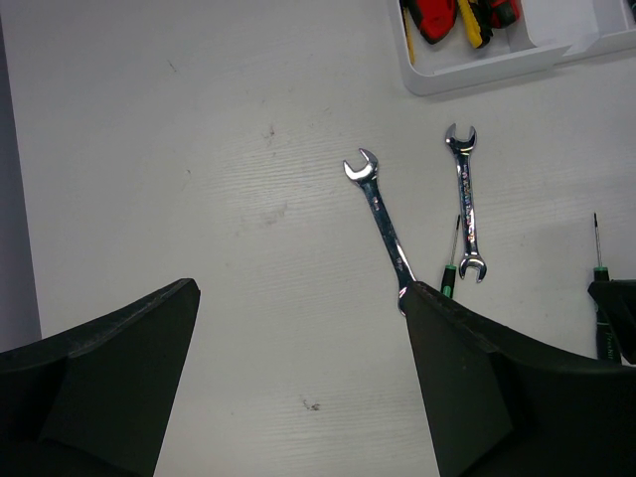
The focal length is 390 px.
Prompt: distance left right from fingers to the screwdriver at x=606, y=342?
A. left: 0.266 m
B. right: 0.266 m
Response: B. right: 0.266 m

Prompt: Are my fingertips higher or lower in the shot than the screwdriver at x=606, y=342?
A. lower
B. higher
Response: B. higher

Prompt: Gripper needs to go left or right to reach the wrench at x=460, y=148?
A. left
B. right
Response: B. right

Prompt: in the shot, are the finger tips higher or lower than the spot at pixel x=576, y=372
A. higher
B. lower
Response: A. higher

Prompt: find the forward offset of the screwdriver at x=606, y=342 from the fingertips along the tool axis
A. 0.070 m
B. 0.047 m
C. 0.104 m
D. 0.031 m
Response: A. 0.070 m

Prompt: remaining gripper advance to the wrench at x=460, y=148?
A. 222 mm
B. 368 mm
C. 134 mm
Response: A. 222 mm

